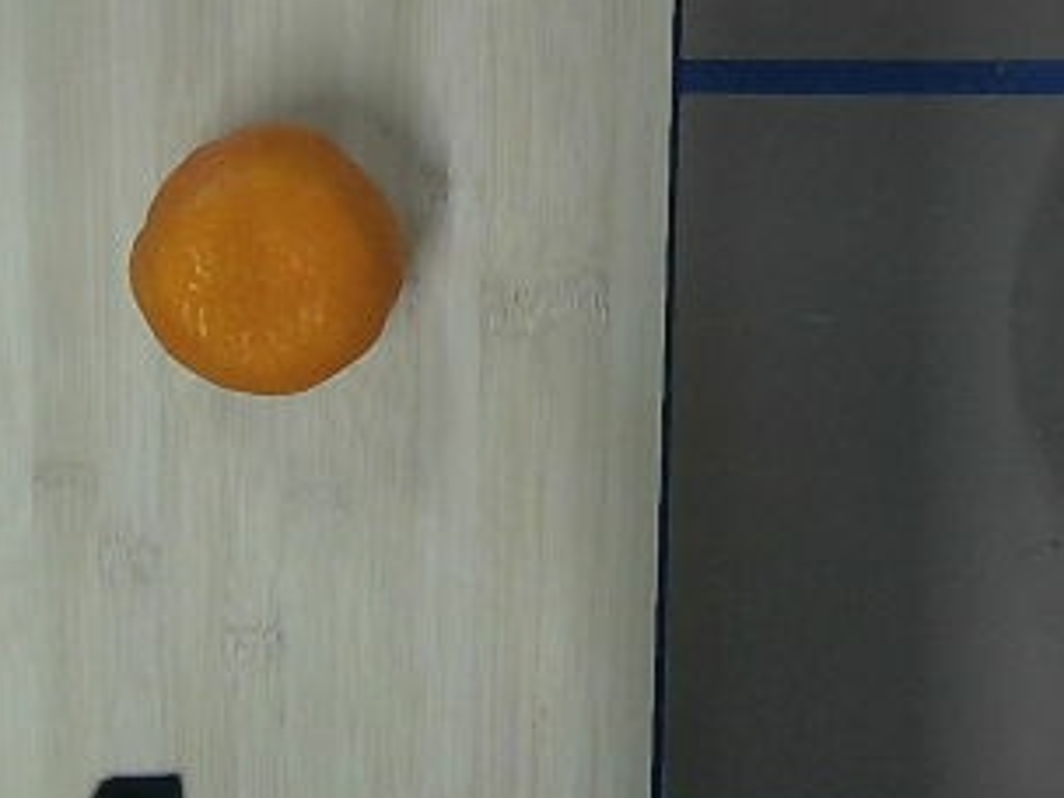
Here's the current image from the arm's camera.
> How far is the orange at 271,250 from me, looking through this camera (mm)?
Around 420 mm
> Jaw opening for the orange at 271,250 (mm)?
Around 71 mm
